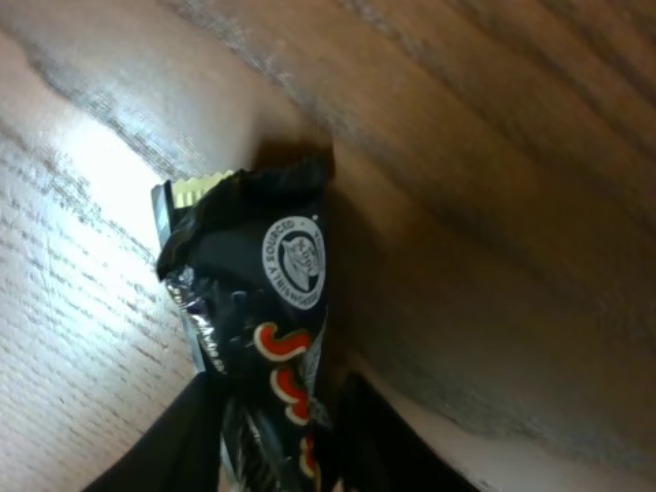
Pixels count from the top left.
How far away from the viewer does the surface at column 157, row 73 sit? Round it. Answer in a sentence.

It's roughly 0.08 m from the lens.

Of the two, the surface at column 30, row 166 and the surface at column 77, row 417, which one is farther back? Answer in a sentence.

I'd go with the surface at column 77, row 417.

What's the z-distance of the surface at column 125, row 172 from the camera? Round it. Tell me briefly.

0.09 m or so.

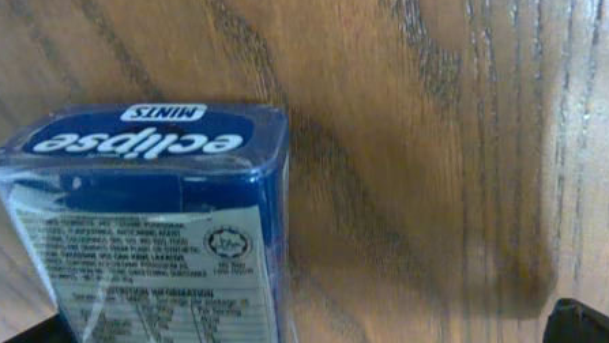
How far away from the viewer does the surface at column 221, row 177 sit? Round it. Answer in a sentence.

It's roughly 0.06 m from the lens.

Of the two, the surface at column 403, row 320 and the surface at column 329, row 176, which one is farther back? Answer in a sentence.

I'd go with the surface at column 403, row 320.

What's the z-distance of the surface at column 499, row 256 from the camera? Round it. Tell me briefly.

0.09 m or so.

